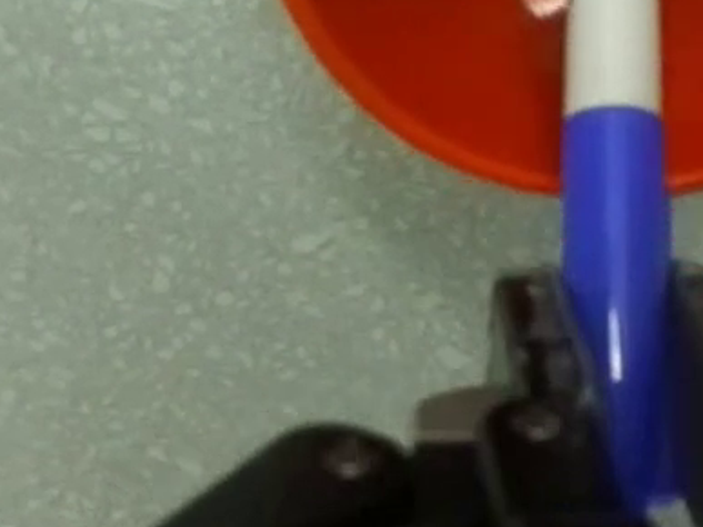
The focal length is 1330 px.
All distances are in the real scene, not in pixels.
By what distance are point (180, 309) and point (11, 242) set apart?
4.2 centimetres

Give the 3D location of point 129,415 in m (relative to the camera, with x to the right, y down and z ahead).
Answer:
(-0.055, 0.038, 0.334)

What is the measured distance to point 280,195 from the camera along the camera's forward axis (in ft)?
0.96

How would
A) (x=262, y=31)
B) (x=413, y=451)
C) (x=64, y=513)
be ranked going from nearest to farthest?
(x=413, y=451), (x=262, y=31), (x=64, y=513)

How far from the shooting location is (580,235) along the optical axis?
0.17 metres

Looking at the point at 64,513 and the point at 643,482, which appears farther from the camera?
the point at 64,513

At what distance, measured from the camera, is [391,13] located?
18.4 centimetres

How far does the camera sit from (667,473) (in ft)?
0.54

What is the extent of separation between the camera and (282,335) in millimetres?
315

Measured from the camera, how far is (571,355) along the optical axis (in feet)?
0.47

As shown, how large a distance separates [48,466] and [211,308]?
7.1 centimetres

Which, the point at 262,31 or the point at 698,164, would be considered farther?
the point at 262,31

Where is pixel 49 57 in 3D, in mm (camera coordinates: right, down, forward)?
(-63, -43, 278)

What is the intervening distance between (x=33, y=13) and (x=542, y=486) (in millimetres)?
189

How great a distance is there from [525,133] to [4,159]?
14.8 cm

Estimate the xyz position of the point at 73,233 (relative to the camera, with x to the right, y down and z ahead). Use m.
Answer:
(-0.063, -0.007, 0.304)

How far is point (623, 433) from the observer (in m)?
0.16

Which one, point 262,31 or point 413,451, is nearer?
point 413,451

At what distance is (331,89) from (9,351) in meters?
0.11

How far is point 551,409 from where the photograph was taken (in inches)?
5.11

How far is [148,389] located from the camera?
1.080ft

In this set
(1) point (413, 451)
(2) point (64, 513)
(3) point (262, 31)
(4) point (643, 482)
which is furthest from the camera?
(2) point (64, 513)
